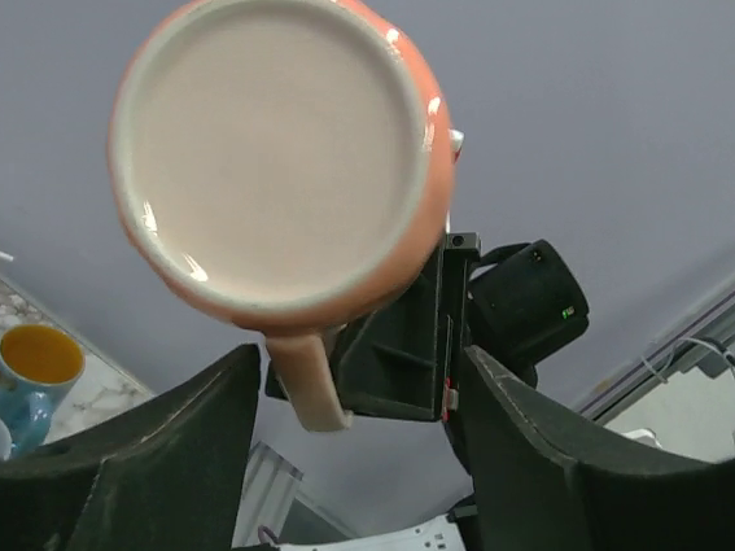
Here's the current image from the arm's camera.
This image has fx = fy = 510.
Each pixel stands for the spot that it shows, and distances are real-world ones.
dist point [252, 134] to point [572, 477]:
86 mm.
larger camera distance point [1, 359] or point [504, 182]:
Point [504, 182].
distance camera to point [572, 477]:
61 mm.
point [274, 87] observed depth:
106 mm.
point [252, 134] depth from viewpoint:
106 mm.
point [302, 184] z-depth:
105 mm.
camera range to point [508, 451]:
91 mm.
